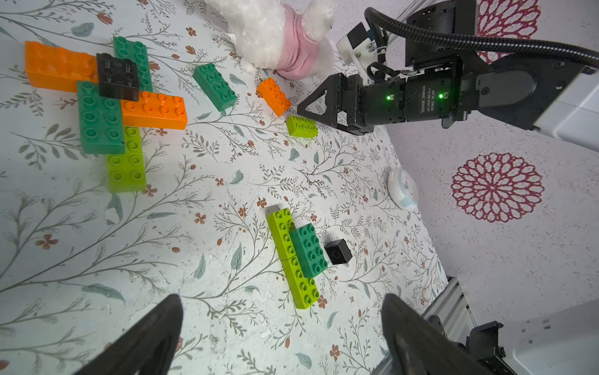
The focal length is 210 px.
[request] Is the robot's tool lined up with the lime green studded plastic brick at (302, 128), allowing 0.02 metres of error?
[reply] No
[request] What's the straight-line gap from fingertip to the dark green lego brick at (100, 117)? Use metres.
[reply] 0.238 metres
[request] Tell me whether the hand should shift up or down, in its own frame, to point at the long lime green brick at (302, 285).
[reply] Down
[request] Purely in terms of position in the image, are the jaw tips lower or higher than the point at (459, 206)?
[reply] Lower
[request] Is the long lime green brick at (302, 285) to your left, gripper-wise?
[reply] No
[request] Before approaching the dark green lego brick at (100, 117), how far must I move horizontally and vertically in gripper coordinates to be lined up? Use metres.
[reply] 0.179 metres to the left; 0.051 metres up
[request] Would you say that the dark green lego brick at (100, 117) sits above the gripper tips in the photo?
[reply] Yes
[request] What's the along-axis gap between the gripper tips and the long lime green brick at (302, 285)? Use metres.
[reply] 0.135 metres
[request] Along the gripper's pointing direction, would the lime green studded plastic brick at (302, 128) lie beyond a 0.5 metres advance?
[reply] No
